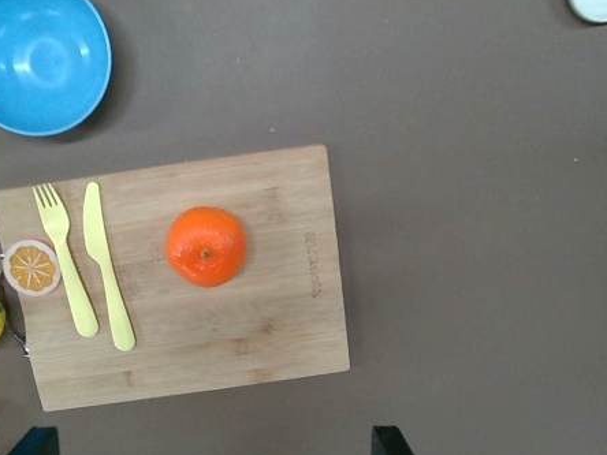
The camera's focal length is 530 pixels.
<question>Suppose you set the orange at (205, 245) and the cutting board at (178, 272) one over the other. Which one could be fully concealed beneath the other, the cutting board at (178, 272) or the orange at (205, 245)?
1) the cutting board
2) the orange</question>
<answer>2</answer>
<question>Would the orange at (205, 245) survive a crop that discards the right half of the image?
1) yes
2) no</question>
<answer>1</answer>
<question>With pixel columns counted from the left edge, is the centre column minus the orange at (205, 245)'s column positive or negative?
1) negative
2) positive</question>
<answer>2</answer>
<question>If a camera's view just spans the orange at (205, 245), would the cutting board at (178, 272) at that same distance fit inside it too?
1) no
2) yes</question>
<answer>1</answer>
